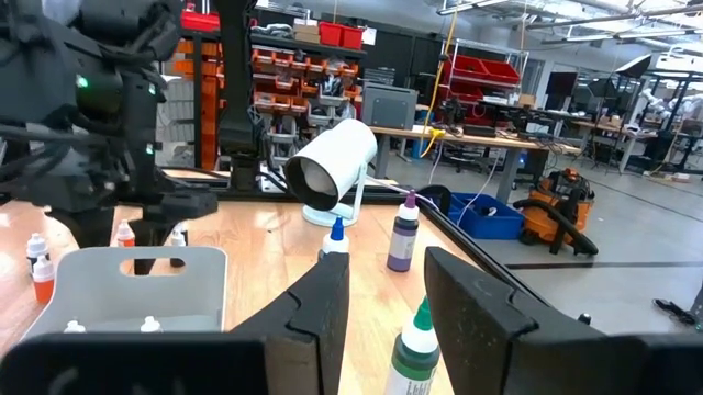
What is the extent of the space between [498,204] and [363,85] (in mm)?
1381

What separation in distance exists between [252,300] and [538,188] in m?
2.683

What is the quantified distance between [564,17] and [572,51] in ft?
1.480

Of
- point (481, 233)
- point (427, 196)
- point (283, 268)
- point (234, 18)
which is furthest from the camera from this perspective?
point (481, 233)

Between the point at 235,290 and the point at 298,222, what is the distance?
0.216 meters

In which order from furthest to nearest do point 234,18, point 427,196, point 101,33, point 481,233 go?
point 481,233 → point 427,196 → point 234,18 → point 101,33

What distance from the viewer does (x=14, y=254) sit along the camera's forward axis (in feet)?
1.410

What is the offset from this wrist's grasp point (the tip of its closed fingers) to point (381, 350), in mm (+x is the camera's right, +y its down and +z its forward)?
(18, 134, 247)

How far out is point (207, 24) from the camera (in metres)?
2.078

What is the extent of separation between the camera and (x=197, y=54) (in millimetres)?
2116

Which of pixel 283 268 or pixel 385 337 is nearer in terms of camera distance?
pixel 385 337

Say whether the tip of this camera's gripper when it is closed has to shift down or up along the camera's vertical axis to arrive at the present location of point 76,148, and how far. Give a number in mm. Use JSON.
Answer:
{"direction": "up", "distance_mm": 58}

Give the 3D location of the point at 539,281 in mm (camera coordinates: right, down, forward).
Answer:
(1108, 491, 2107)

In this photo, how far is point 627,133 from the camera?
443.1cm

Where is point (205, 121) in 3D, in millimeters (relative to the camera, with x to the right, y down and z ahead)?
(-936, -493, 2253)

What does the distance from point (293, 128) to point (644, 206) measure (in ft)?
13.027

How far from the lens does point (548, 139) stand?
298.5 cm

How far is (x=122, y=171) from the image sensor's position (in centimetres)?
30.7

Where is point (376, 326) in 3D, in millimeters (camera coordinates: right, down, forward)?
(25, 140, 392)

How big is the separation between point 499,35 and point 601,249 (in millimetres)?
3254

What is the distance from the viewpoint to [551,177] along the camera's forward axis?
101.37 inches

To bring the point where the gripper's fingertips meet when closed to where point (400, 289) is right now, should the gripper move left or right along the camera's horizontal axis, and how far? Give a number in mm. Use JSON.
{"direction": "right", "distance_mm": 51}

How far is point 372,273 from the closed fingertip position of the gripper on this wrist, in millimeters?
397

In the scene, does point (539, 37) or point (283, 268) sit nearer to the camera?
point (283, 268)

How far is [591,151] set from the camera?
189.22 inches

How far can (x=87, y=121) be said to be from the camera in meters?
0.283
